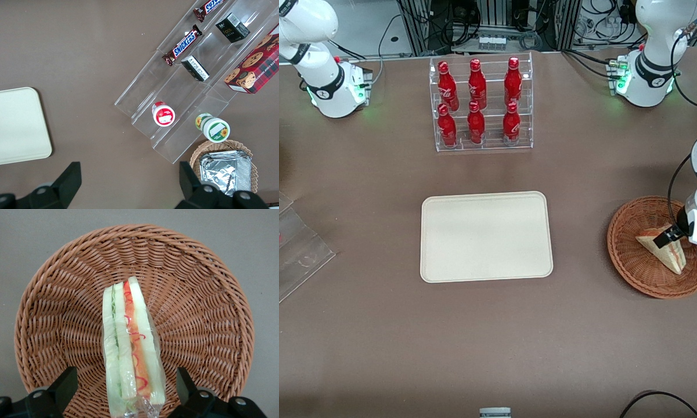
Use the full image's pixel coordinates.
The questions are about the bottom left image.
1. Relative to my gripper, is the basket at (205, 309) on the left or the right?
Right
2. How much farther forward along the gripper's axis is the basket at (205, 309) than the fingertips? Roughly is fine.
9 cm
